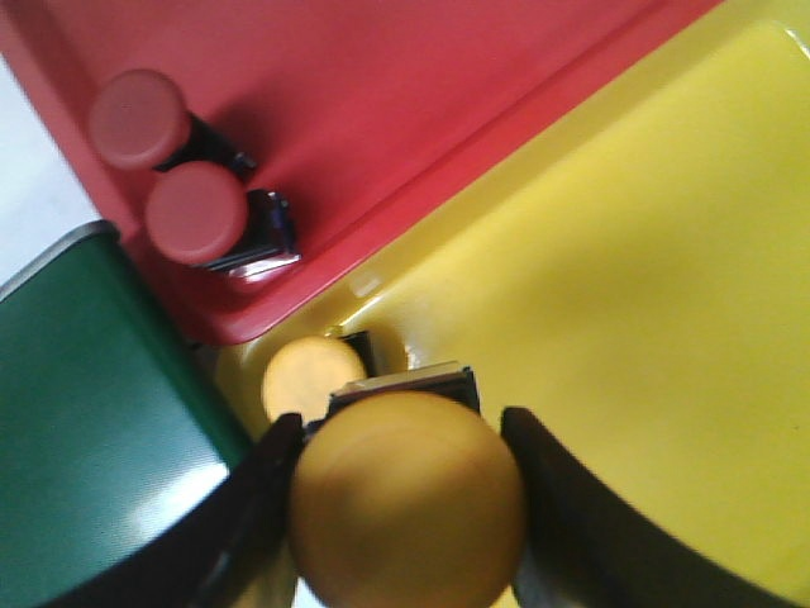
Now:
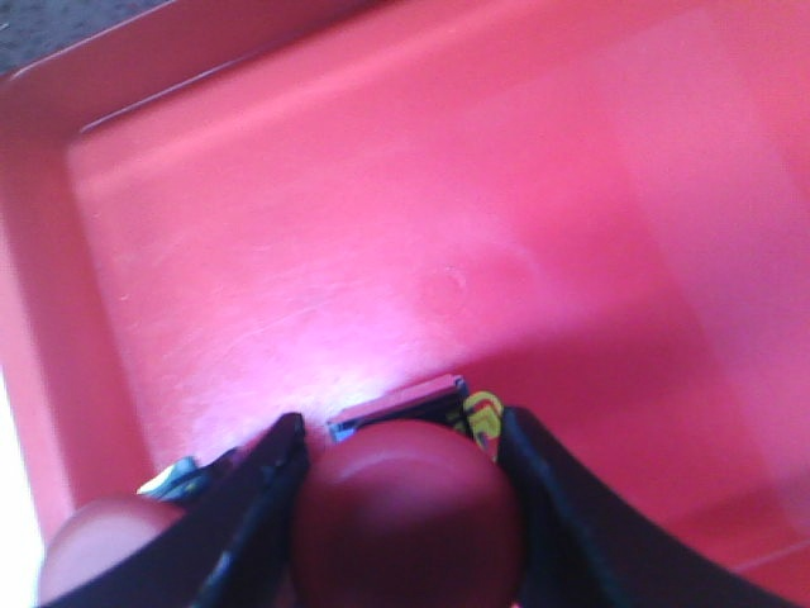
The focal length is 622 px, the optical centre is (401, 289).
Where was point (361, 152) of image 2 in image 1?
out of view
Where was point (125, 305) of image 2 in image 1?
[98, 69]
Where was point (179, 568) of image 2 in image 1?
on the gripper
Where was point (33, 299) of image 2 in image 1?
[37, 59]
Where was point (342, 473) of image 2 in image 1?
moved
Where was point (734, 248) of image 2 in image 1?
out of view
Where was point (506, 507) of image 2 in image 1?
on the gripper
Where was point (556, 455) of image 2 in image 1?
on the gripper
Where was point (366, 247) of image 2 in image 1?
out of view
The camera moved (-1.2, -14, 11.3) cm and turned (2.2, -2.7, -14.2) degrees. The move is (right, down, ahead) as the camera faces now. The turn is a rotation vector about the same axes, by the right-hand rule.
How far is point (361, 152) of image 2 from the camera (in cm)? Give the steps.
In image 1: out of view, so can't triangulate
Estimated depth ≈ 21.7 cm
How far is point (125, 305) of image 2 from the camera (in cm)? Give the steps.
In image 1: (98, 69)
Lens distortion: small
With the camera's turn undone = (98, 69) rotated by (-2.2, 2.7, 14.2) degrees = (195, 38)
Shift in y = 38 - 305 = -267 px
Pixels from centre = 38 - 289 = -251 px
Depth = (focal length · move down - pixels from centre · move ahead) / shift = (622 · (-14) - (-251) · 11.3) / (-267) = (-8708 - (-2836.3)) / (-267) = -5871.7 / (-267) = 22.0 cm
